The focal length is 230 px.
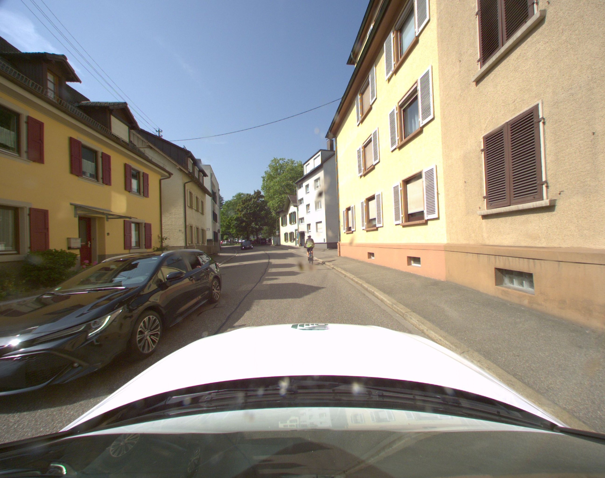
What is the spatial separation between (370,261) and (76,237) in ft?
38.9

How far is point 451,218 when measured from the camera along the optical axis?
5.97 metres

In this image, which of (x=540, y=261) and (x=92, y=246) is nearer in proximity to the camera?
(x=540, y=261)

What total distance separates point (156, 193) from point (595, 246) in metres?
16.5

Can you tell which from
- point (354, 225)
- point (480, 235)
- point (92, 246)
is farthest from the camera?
point (354, 225)

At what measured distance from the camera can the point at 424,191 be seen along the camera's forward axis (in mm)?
6988

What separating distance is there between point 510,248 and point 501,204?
0.84 meters

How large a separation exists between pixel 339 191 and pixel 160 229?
1192 centimetres

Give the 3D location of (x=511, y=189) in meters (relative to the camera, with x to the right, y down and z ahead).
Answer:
(3.70, -0.86, 4.08)

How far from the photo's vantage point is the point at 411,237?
7863 mm

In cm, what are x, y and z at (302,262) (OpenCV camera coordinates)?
(-27, 160, 1482)

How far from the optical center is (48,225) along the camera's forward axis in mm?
7125

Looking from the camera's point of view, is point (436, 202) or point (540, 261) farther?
point (436, 202)

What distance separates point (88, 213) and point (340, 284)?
9.40 metres

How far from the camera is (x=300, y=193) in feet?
115

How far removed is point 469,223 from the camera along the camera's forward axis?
5301 millimetres

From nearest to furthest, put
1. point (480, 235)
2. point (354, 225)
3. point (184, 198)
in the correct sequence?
point (480, 235)
point (354, 225)
point (184, 198)

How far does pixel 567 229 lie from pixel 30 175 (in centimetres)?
1257

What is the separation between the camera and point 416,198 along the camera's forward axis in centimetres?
773

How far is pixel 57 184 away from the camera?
752cm

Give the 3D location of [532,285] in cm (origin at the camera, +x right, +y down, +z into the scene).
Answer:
(372, 78, 372)

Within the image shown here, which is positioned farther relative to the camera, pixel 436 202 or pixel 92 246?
pixel 92 246

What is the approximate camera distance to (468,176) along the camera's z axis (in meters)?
5.28
